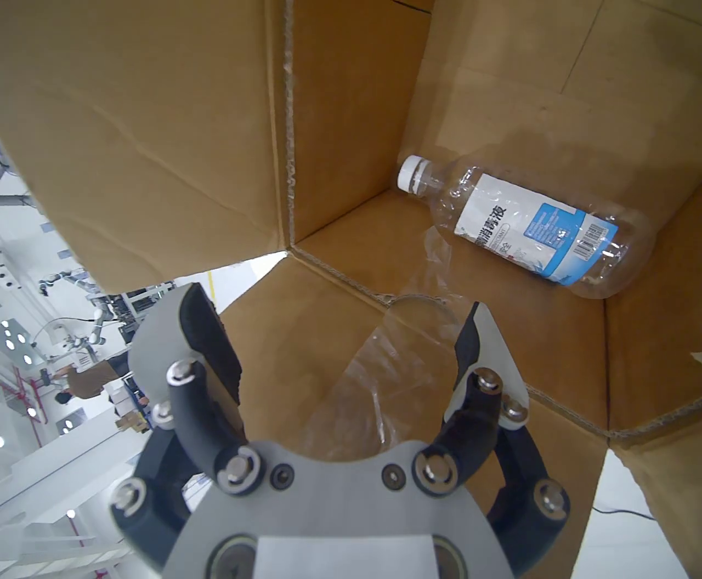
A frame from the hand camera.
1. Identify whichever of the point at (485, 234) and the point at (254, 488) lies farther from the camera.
The point at (485, 234)
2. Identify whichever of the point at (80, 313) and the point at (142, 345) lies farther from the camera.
The point at (80, 313)
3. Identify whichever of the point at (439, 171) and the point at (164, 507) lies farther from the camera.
The point at (439, 171)
